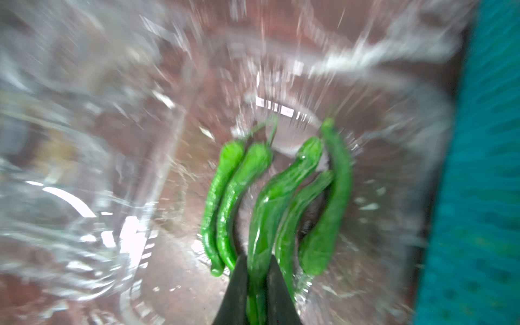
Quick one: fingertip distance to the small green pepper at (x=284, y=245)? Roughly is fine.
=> 4 centimetres
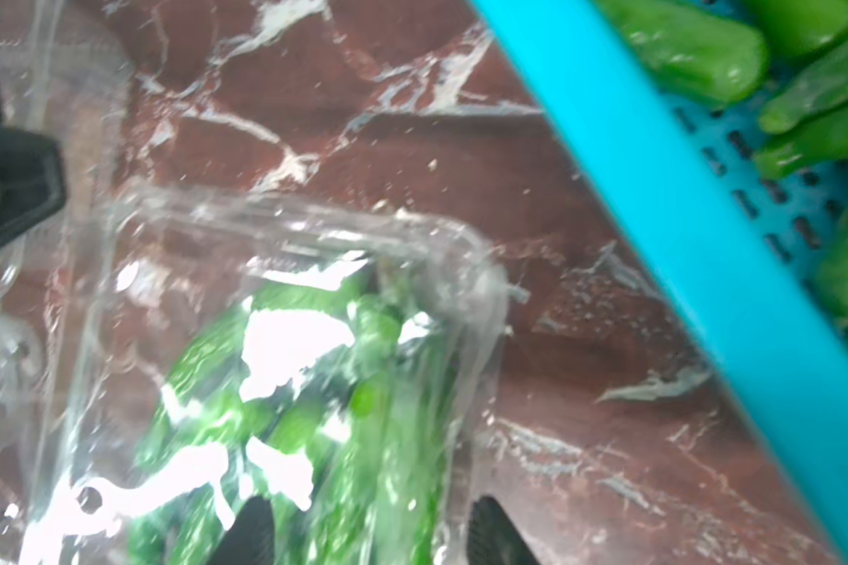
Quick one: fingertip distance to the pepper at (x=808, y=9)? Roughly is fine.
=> 16 centimetres
